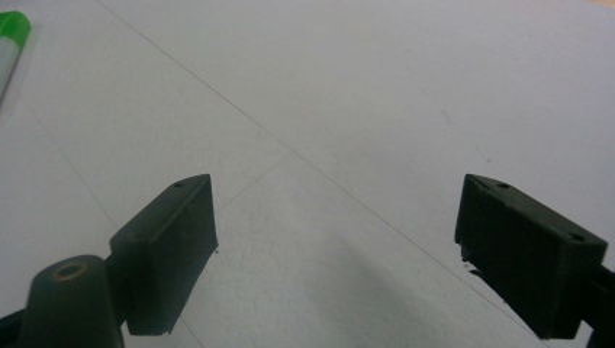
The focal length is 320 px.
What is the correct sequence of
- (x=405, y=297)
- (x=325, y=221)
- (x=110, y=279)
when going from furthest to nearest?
1. (x=325, y=221)
2. (x=405, y=297)
3. (x=110, y=279)

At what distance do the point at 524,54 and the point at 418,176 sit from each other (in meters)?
0.151

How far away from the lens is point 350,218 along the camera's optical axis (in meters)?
0.154

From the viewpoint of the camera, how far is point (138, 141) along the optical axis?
183 mm

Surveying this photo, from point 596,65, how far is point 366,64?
16.6cm

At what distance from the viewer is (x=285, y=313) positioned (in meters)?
0.129

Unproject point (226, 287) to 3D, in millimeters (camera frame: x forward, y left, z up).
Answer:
(135, 34, -49)

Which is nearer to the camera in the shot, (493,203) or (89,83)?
(493,203)

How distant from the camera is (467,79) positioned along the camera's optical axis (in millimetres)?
216

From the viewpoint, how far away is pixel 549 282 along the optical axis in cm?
6.7

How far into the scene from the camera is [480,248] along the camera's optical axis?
8.7 centimetres

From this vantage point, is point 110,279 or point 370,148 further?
point 370,148

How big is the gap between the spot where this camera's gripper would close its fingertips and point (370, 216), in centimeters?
5.0

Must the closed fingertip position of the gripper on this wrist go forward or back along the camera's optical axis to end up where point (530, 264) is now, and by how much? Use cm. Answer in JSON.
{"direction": "back", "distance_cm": 4.1}

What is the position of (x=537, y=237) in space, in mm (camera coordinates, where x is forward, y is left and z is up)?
(69, -51, -14)

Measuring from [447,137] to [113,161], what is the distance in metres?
0.191

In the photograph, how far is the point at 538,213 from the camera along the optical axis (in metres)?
0.073

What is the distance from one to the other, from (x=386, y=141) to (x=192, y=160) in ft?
0.363

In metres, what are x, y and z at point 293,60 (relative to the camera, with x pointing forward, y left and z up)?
(0.227, 0.010, 0.082)

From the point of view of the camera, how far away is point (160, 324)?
0.223 ft

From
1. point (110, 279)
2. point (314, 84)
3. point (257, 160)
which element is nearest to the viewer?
point (110, 279)

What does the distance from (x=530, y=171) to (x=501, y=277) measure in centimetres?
11.9

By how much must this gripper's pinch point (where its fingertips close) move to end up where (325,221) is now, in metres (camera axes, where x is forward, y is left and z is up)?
(0.041, 0.000, -0.017)

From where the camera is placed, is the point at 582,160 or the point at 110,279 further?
the point at 582,160

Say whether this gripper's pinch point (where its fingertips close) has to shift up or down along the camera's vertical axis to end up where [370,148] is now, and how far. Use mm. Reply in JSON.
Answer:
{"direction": "up", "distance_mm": 21}

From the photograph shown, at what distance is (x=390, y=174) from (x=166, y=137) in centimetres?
13.1

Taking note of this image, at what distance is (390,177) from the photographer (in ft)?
0.552
